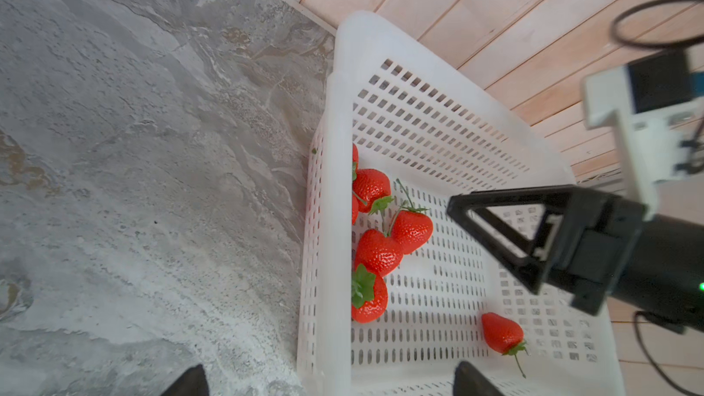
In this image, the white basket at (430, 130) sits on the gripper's right.
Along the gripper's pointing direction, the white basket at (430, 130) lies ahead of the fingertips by 21.7 cm.
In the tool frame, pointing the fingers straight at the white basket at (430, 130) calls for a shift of 9.6 cm right and 2.7 cm up.
